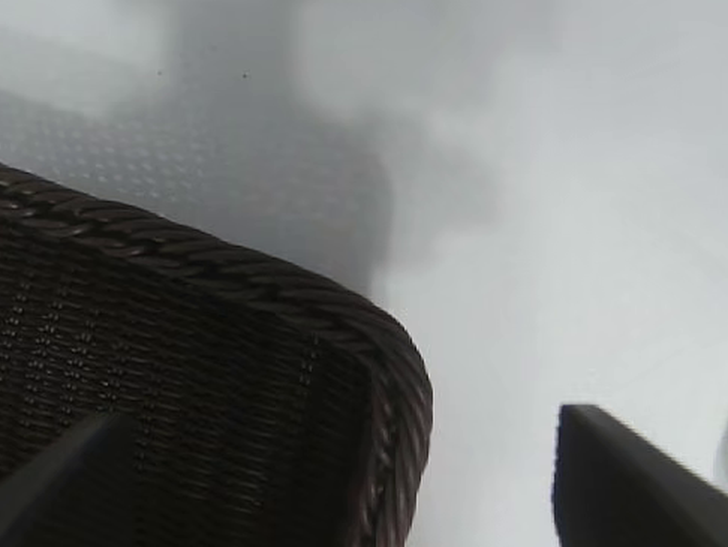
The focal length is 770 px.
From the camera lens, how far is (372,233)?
0.323 m

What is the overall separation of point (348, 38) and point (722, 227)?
0.167 meters

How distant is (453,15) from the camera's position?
32.4 cm

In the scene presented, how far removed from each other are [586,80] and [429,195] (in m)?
0.076

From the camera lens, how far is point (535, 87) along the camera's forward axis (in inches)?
12.39

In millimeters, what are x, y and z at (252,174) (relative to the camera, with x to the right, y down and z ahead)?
(-48, -42, 326)

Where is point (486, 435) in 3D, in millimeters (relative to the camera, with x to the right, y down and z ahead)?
(49, 65, 310)

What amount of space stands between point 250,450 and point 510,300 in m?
0.120

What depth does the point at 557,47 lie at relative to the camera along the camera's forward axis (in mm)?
314

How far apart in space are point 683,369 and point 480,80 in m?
0.138

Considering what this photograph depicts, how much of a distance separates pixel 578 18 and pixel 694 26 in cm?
4.3

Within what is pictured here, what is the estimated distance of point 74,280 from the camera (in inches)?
12.96

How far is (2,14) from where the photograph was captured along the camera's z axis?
1.129ft

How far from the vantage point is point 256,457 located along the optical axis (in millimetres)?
307

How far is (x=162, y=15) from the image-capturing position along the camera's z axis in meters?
0.335

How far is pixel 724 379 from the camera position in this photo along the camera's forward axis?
0.952ft

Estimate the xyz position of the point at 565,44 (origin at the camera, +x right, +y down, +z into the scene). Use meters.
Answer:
(0.081, -0.092, 0.314)

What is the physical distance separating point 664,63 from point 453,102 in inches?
3.20
